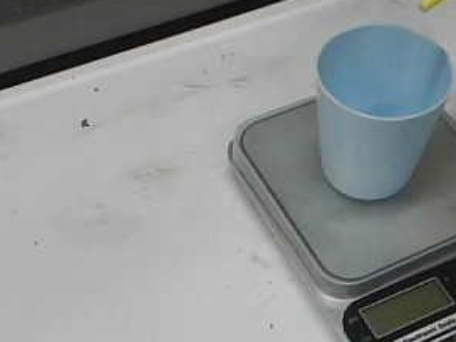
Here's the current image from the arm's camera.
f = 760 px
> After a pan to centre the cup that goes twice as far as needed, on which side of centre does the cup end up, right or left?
left
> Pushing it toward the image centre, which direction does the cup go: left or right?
left
